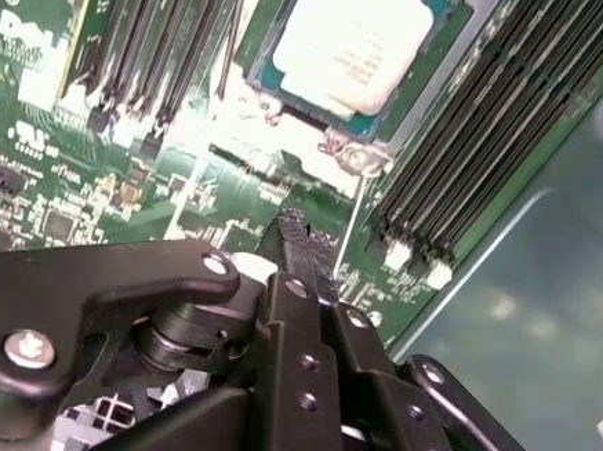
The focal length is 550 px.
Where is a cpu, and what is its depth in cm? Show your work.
Location: (355, 42)
Endpoints: (297, 5), (408, 65)
Size in pixels = √((408 - 297)² + (65 - 5)²) = 126 px
True size ≈ 4.3 cm
Distance = focal length × true size / size in pixels = 550 × 4.3 / 126 = 18.8 cm
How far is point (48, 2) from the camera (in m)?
0.188
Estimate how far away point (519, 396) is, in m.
0.177
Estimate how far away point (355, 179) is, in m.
0.217
